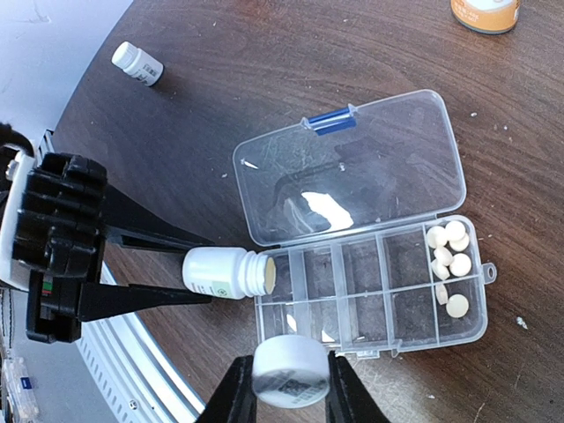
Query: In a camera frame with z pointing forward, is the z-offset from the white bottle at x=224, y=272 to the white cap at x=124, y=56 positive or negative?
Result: positive
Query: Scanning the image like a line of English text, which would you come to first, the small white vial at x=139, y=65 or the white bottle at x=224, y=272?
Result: the small white vial
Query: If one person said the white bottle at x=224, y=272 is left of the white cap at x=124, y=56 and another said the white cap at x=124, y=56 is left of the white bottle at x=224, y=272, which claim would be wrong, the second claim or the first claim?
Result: the first claim
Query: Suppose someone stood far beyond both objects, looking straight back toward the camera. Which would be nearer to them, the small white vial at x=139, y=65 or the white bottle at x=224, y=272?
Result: the small white vial
